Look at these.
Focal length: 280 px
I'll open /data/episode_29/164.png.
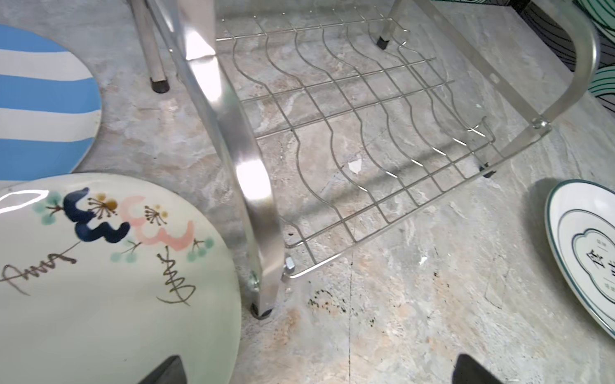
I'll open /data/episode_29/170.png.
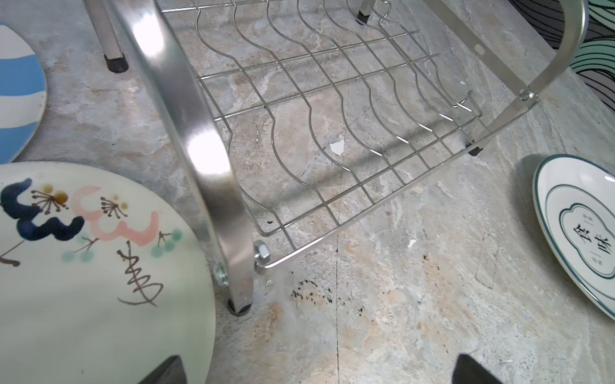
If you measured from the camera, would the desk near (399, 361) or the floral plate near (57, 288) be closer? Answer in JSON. {"result": "floral plate"}
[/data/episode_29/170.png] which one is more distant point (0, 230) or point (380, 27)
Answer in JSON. {"result": "point (380, 27)"}
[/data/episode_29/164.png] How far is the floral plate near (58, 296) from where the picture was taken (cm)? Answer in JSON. {"result_cm": 18.0}
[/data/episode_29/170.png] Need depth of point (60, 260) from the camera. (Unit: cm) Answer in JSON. {"result_cm": 17.3}
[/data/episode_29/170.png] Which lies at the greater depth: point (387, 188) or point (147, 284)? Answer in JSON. {"result": "point (387, 188)"}
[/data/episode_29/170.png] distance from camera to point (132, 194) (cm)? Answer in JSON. {"result_cm": 19.0}
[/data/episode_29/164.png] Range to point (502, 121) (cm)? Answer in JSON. {"result_cm": 40.1}
